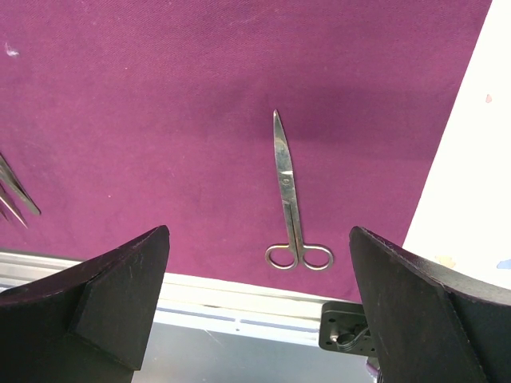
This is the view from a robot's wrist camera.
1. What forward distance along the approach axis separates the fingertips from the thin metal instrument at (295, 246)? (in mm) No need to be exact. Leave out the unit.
43
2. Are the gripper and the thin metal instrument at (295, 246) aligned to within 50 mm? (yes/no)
No.
